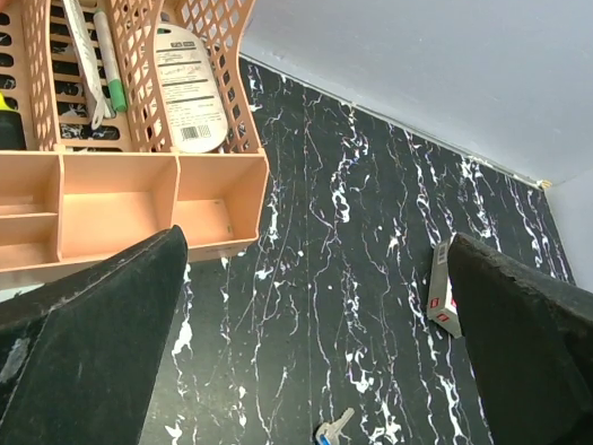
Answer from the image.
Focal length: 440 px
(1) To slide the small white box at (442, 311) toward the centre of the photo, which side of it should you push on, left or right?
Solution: right
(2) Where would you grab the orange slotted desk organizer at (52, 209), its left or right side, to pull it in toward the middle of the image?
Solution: right
